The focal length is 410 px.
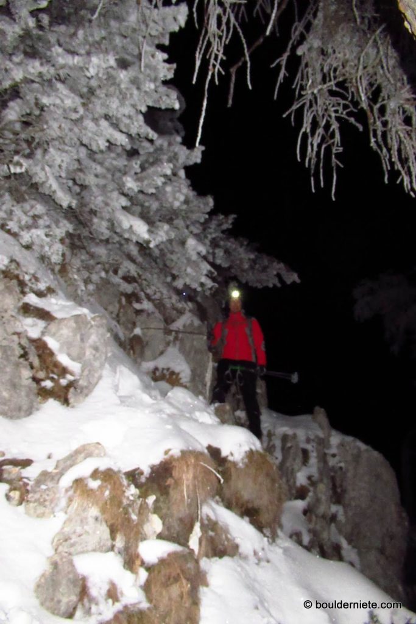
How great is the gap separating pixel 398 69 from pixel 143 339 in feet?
24.6

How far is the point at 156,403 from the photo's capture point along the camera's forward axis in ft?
18.7

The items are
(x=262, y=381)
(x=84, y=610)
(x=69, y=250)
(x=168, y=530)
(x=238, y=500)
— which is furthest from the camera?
(x=262, y=381)

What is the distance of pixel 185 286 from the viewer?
1154cm

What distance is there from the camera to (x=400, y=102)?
11.3 ft

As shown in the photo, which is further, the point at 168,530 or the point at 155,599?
the point at 168,530

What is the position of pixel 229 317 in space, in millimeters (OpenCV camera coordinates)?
(466, 123, 8648)

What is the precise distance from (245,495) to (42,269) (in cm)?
455

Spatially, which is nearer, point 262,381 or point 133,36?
point 133,36

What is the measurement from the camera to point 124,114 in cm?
629

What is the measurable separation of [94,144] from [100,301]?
3774 mm

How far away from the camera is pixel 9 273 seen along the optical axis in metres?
5.84

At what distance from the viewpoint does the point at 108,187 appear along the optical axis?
6.92 meters

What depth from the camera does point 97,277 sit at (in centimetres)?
864

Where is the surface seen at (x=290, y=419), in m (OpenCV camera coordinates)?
(2.45, 3.17, 12.02)

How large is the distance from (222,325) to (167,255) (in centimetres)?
198

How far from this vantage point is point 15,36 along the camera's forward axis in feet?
16.4

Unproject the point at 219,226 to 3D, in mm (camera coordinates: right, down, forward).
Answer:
(306, -2248, 10773)

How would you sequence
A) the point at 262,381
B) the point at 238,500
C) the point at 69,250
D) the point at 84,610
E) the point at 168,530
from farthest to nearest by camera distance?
the point at 262,381, the point at 69,250, the point at 238,500, the point at 168,530, the point at 84,610

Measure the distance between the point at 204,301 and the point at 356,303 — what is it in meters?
6.70

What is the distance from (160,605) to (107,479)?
1.18 meters

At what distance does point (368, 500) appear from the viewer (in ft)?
33.7

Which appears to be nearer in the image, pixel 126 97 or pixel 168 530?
pixel 168 530
